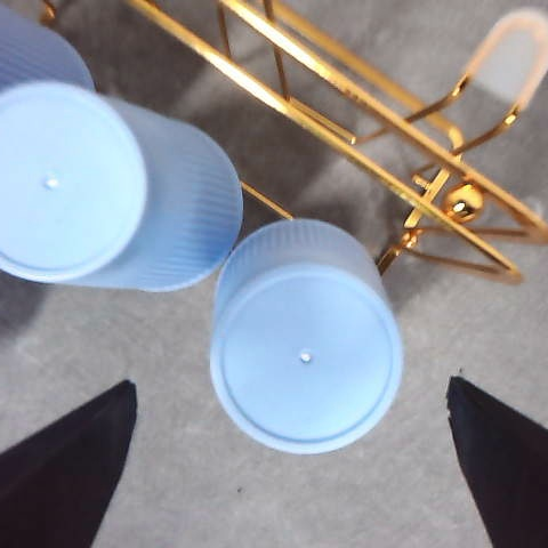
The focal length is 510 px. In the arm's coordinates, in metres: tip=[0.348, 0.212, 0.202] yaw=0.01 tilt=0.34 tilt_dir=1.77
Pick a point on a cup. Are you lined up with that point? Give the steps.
Cup: at (307, 348)
Where the gripper would land: (301, 370)
Offset right in the picture ≈ 0.002 m
Offset up in the picture ≈ 0.006 m
Picture right, in the arm's axes = (cos(yaw), sin(yaw)) = (cos(0.01), sin(0.01)) = (1.000, 0.010)
Picture up, in the arm's axes = (-sin(yaw), cos(yaw)) = (-0.010, 1.000)
Move = offset right · picture right + offset up · picture up = 0.002 · (1.000, 0.010) + 0.006 · (-0.010, 1.000) = (0.002, 0.006) m
Goal = tip + move = (0.348, 0.212) + (0.002, 0.006) = (0.350, 0.218) m
Distance to move = √(0.002² + 0.006²) = 0.006 m
Lined up (within 0.02 m)? 0.006 < 0.02, so yes
